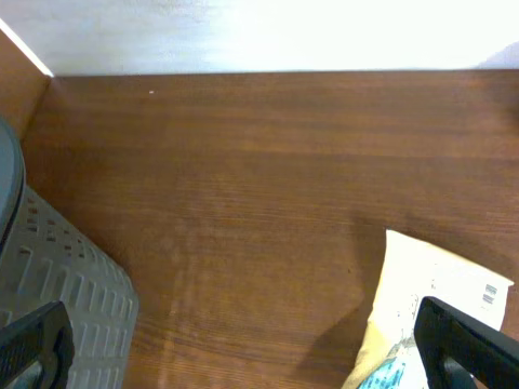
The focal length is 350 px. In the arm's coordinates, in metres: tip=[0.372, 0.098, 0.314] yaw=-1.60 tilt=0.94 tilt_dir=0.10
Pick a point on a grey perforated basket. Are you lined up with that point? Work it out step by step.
Grey perforated basket: at (24, 263)
Going straight down, the gripper lands at: (294, 360)
Offset right in the picture ≈ -0.156 m
Offset up in the picture ≈ 0.047 m
Picture right, in the arm's axes = (cos(yaw), sin(yaw)) = (cos(-1.60), sin(-1.60)) = (-0.029, -1.000)
Picture up, in the arm's axes = (-sin(yaw), cos(yaw)) = (1.000, -0.029)
Move = offset right * picture right + offset up * picture up = -0.156 * (-0.029, -1.000) + 0.047 * (1.000, -0.029) = (0.052, 0.155) m
New position = tip + move = (0.372, 0.098) + (0.052, 0.155) = (0.424, 0.253) m
Length of the move = sqrt(0.052^2 + 0.155^2) = 0.163 m
Lined up (within 0.02 m)? 0.163 >= 0.02, so no
